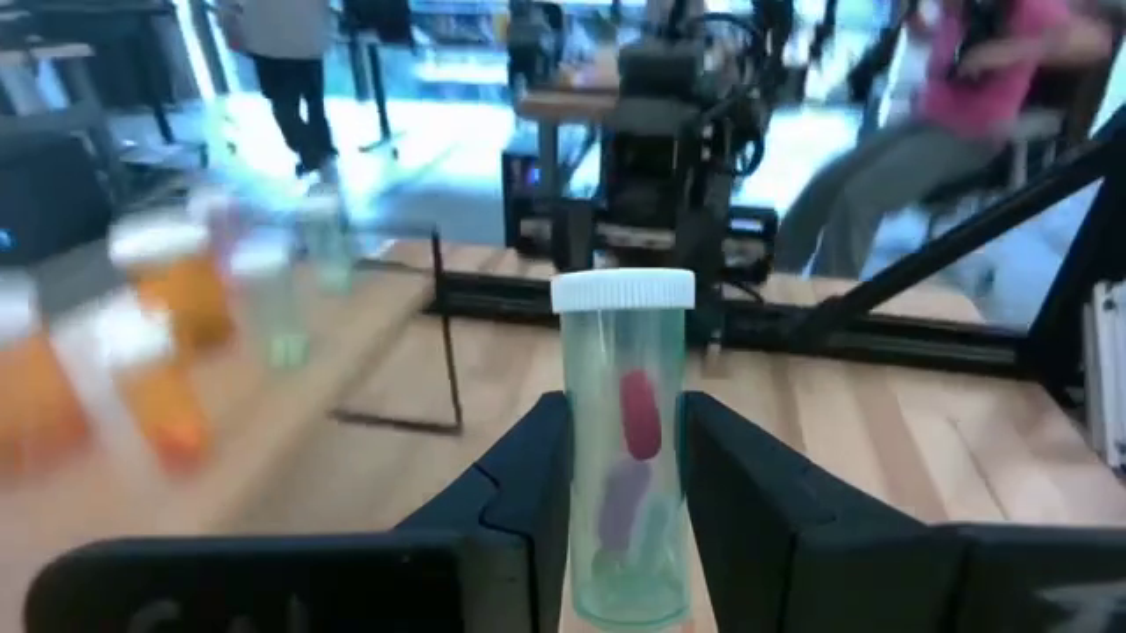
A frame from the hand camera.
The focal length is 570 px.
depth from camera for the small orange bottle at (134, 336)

21.8 centimetres.

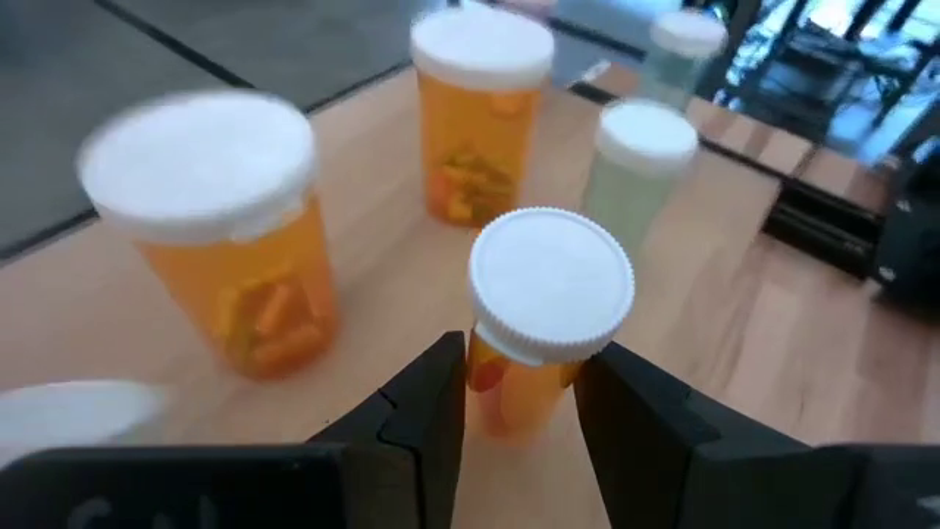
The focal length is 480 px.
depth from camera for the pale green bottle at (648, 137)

12.4 centimetres.

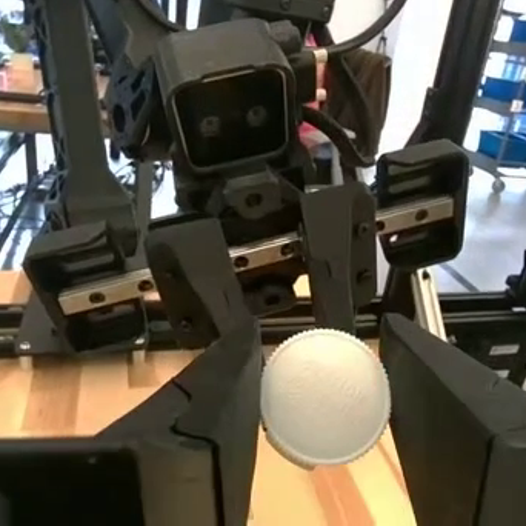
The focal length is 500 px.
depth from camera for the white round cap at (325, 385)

9.2 centimetres.

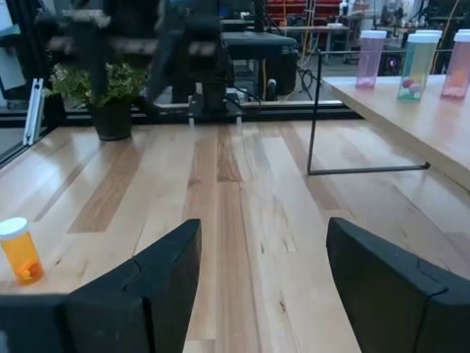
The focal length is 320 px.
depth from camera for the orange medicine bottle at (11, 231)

27.4 centimetres.

